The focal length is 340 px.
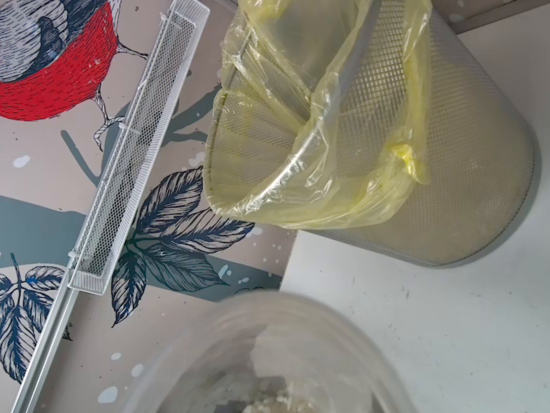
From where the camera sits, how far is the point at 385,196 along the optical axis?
25.5 cm

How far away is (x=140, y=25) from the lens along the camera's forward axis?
1.929 ft

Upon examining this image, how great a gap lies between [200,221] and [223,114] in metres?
0.301

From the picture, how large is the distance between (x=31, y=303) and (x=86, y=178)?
21.2cm

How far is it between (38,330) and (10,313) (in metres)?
0.050

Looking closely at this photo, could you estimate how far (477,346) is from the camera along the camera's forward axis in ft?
1.187

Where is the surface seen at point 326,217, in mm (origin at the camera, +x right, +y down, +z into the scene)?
(41, 8, 275)

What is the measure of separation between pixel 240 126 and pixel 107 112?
295 millimetres

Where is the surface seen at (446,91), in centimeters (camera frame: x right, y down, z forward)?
(13.1, -8.2, 26.2)

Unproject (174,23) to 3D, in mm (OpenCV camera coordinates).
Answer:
(-169, -286, 558)

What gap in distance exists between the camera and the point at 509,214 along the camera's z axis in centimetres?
35.1

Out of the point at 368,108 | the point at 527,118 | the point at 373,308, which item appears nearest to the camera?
the point at 368,108

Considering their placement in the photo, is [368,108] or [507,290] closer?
[368,108]

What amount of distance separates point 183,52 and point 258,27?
0.229 metres

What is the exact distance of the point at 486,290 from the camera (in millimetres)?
371

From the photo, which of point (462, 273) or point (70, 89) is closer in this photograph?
point (462, 273)

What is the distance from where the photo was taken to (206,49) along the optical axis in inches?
25.49

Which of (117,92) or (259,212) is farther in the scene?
(117,92)

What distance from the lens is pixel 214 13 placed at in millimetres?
646

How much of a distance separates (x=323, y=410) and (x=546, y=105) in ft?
1.420

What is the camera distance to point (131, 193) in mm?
557

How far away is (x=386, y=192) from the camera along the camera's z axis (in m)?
0.254

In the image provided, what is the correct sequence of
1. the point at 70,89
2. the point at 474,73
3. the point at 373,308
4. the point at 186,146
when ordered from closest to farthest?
the point at 474,73 < the point at 373,308 < the point at 70,89 < the point at 186,146
